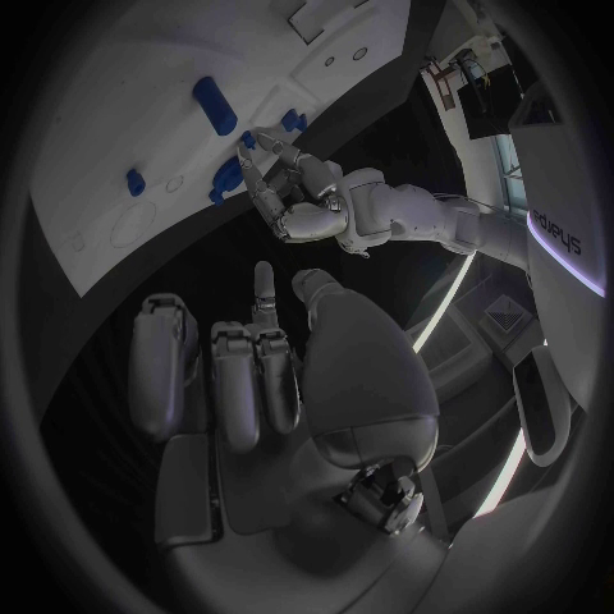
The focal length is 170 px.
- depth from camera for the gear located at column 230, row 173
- Estimated at 22 cm.
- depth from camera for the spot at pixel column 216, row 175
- Estimated at 21 cm.
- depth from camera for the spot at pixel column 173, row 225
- Estimated at 23 cm.
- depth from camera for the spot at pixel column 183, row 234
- Estimated at 29 cm.
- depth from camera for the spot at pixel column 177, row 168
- Estimated at 13 cm.
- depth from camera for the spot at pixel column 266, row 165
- Estimated at 32 cm.
